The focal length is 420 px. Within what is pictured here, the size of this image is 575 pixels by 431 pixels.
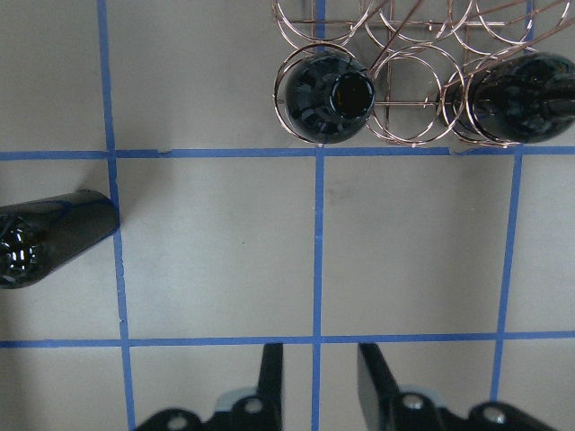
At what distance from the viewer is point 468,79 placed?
0.37 meters

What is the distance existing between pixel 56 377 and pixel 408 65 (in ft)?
1.91

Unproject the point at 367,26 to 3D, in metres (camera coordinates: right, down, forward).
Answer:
(0.082, -0.206, 0.458)

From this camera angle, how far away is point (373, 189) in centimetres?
49.8

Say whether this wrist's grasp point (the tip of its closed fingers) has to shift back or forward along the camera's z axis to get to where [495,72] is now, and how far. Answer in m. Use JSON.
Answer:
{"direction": "forward", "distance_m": 0.187}

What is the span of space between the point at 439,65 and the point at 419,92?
0.04 m

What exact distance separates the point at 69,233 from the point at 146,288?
152 millimetres

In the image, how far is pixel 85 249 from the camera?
42.3 centimetres

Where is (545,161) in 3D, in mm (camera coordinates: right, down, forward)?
(303, -62, 495)

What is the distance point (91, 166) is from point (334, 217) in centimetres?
29.4

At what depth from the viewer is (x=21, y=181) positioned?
1.602 ft

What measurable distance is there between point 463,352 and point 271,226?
299 millimetres

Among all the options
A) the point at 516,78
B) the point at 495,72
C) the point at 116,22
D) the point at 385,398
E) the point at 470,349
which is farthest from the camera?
the point at 470,349

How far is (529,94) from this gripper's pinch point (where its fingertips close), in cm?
27.5

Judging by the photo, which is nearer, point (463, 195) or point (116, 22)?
point (116, 22)

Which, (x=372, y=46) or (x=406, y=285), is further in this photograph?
(x=406, y=285)

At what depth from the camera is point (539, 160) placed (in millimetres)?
495

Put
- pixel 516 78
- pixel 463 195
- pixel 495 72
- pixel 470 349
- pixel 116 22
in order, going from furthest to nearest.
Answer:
pixel 470 349, pixel 463 195, pixel 116 22, pixel 495 72, pixel 516 78

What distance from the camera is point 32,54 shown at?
0.46 metres

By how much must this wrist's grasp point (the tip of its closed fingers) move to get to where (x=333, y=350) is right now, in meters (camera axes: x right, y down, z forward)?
(0.042, 0.118, 0.375)

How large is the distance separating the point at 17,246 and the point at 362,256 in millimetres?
357

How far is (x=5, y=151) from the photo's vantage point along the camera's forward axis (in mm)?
482

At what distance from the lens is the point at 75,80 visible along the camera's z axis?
468 mm

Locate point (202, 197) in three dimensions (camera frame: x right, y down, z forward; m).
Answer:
(-0.108, -0.018, 0.495)

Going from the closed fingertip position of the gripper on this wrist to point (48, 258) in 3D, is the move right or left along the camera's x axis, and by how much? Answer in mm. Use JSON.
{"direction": "left", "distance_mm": 217}

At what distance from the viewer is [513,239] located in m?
0.51
